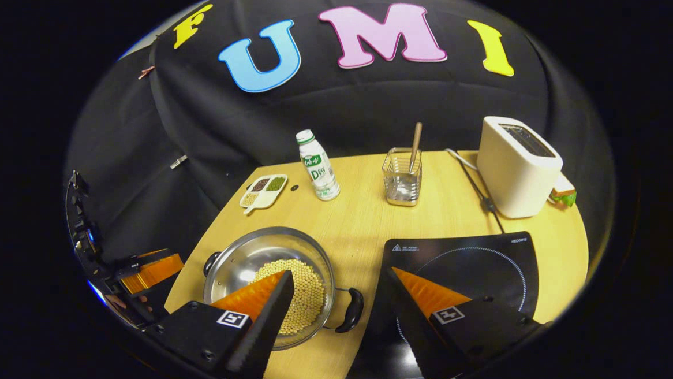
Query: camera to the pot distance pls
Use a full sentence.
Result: In this image, the depth of the pot is roughly 34.4 cm.
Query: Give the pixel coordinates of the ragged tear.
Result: I can't answer that: there isn't a ragged tear in the photo.
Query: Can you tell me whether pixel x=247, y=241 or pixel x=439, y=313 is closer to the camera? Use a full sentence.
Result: From the camera's viewpoint, the closer of pixel x=247, y=241 and pixel x=439, y=313 is pixel x=439, y=313.
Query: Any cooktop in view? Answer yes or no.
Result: Yes
